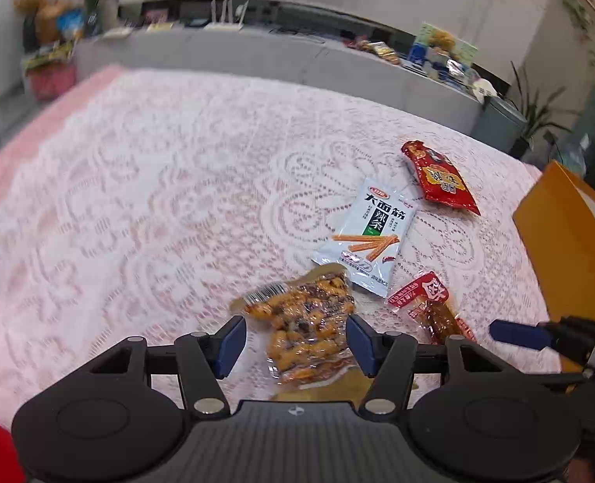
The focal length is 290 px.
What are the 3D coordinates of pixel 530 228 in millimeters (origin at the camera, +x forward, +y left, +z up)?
(306, -321, 22)

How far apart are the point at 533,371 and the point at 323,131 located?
0.383 m

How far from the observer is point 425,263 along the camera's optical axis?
0.255 metres

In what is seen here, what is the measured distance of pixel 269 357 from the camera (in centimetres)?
17.0

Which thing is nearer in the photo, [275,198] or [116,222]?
[116,222]

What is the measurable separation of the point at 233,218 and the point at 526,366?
31.6 cm

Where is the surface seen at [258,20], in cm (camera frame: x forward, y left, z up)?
(127.1, 21.5, 124.1)

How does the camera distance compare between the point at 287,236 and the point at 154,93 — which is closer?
the point at 287,236

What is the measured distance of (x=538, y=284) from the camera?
0.898 ft

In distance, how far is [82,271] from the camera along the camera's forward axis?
0.184m

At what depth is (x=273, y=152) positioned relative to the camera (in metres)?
0.316

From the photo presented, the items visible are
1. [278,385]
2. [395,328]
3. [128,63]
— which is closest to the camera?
[278,385]

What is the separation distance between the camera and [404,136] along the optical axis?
42.1 centimetres

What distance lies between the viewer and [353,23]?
132.5 centimetres

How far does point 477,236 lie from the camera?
0.981 feet

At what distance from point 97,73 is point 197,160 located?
45.2 cm

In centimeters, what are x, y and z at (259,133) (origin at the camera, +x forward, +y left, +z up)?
(34.0, 4.7, 13.4)

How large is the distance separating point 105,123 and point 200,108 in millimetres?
139

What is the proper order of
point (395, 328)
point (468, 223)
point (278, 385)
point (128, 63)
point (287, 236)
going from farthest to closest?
point (128, 63)
point (468, 223)
point (287, 236)
point (395, 328)
point (278, 385)

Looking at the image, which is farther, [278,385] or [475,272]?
[475,272]

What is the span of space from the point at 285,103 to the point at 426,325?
362 mm

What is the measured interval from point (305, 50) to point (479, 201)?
50.08 inches

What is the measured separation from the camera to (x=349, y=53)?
1212mm
